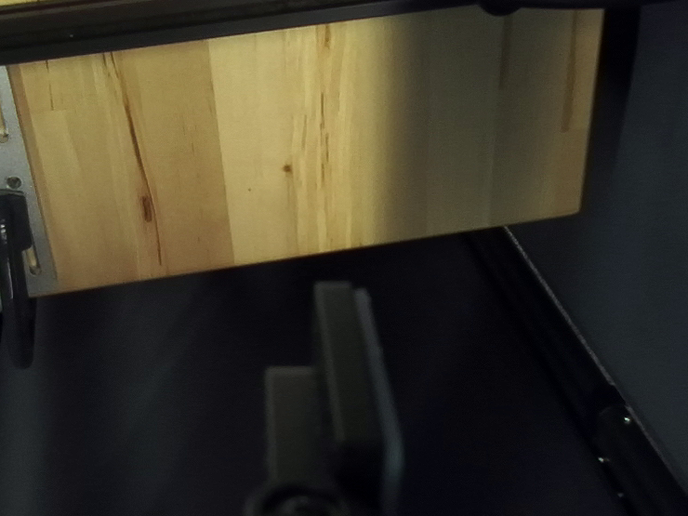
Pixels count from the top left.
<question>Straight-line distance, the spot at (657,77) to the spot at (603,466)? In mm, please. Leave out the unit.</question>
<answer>262</answer>
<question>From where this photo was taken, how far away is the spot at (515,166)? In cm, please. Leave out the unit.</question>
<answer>53</answer>
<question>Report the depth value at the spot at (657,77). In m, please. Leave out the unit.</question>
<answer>0.58</answer>
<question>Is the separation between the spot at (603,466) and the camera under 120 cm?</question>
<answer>Yep.</answer>
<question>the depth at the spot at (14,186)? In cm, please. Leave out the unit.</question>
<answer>47</answer>
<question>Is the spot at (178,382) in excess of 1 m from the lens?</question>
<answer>Nope.</answer>
